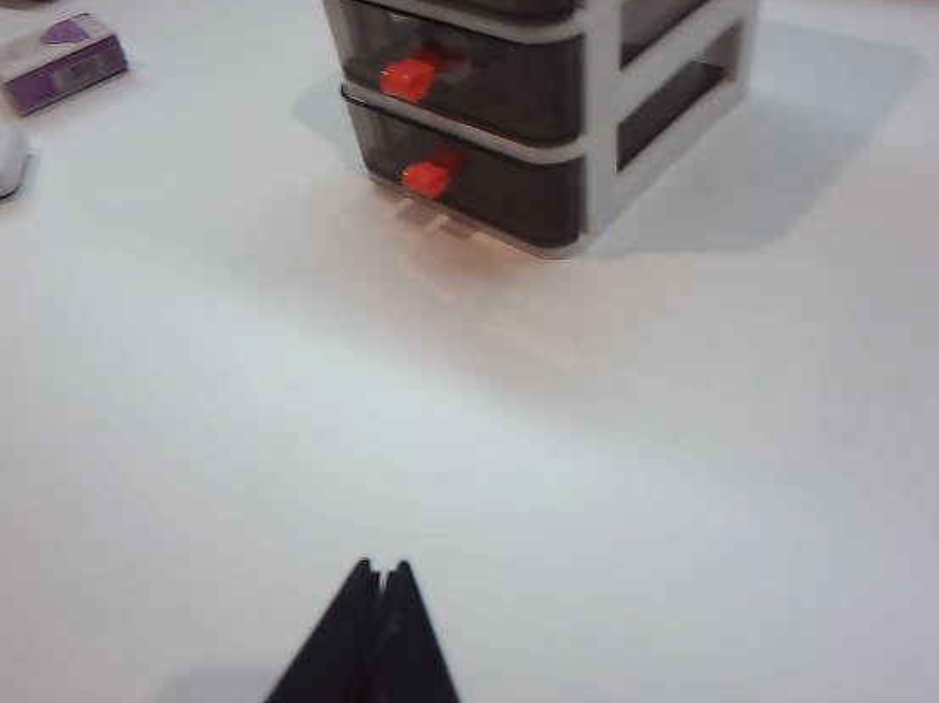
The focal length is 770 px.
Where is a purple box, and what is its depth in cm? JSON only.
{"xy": [50, 65], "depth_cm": 48.3}
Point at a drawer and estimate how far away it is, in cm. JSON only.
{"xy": [513, 90], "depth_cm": 27.4}
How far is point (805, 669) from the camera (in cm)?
20.2
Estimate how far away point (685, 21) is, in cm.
32.3
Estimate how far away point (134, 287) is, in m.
0.354
